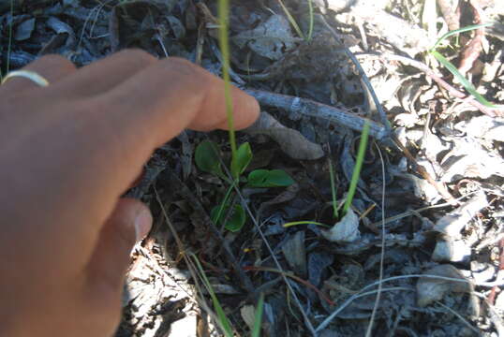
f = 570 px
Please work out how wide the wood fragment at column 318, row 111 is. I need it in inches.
Approximately 0.3 inches.
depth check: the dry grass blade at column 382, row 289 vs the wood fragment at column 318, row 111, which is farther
The wood fragment.
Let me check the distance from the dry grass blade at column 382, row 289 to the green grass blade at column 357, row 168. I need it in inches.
Approximately 2.9 inches.
